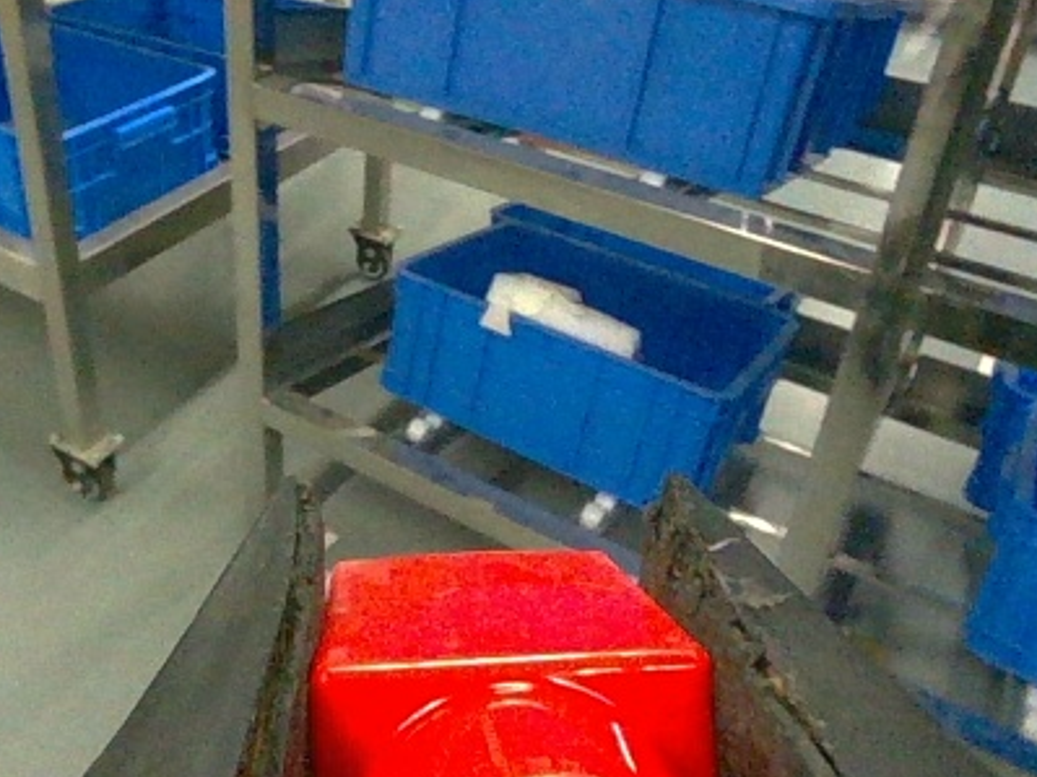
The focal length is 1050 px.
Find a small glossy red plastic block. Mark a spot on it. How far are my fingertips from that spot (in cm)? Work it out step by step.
Where the fingertips would meet: at (483, 516), depth: about 10.1 cm
Small glossy red plastic block: at (510, 708), depth: about 8.0 cm
Forward = object depth - fingertip depth = 8.0 - 10.1 = -2.1 cm
Right of the fingertips: about 0.0 cm
Down from the fingertips: about 1.0 cm
Total distance = sqrt(forward^2 + right^2 + down^2) = sqrt((-2.1)^2 + 0.0^2 + 1.0^2) = 2.3 cm
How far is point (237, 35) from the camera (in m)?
1.076
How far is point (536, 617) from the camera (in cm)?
8.2
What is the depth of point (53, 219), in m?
1.273
